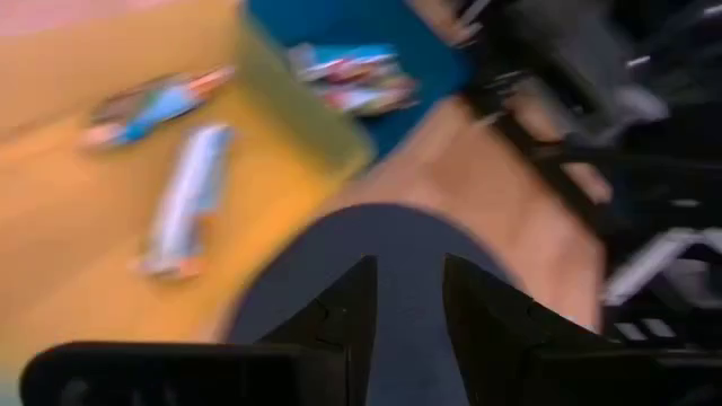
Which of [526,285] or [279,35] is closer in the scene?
[279,35]

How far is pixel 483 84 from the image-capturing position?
56.4 centimetres

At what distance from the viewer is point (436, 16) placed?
664mm

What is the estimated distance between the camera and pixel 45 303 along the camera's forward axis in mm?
208

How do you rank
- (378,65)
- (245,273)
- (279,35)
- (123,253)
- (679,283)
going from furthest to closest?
1. (679,283)
2. (378,65)
3. (279,35)
4. (245,273)
5. (123,253)

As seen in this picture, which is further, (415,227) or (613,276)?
(613,276)

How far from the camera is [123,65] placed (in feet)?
0.895

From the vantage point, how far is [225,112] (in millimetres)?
334

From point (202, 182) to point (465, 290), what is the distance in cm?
23.5

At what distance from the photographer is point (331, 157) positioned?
0.341m

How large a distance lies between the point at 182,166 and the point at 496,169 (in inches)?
17.16

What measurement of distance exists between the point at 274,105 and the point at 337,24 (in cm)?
22.0

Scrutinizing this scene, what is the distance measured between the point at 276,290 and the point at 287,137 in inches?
5.84

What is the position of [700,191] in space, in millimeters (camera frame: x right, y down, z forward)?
(491, -23, 528)

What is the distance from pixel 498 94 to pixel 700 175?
0.290 m

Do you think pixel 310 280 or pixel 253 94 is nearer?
pixel 310 280

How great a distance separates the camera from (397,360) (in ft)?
1.031

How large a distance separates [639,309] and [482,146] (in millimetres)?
424

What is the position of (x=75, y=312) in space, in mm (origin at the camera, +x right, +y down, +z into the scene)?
(-171, 63, 213)

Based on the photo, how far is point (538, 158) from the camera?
0.587 m

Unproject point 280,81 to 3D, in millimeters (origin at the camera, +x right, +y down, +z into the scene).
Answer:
(-74, -110, 321)

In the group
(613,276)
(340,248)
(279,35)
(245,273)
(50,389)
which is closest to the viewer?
(50,389)

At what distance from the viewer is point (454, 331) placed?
92 millimetres
